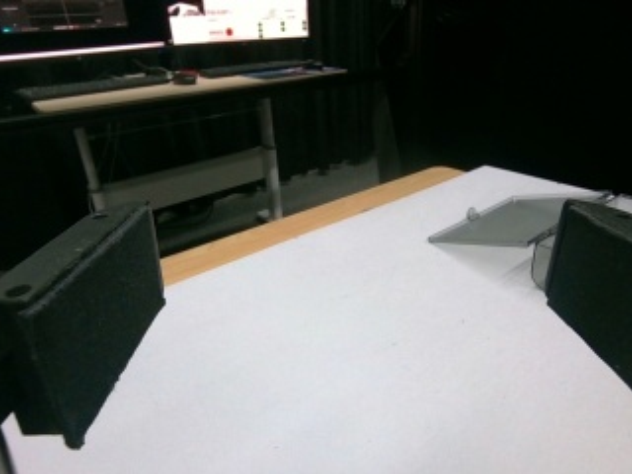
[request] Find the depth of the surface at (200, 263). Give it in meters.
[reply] 0.508 meters
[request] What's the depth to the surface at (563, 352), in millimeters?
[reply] 322 millimeters
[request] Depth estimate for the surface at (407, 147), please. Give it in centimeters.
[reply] 131.6 centimeters
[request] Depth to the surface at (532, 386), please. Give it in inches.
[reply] 11.6 inches
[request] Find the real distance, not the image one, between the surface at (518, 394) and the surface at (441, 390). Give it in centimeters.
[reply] 5.1 centimeters
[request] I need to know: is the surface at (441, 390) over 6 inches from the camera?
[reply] Yes
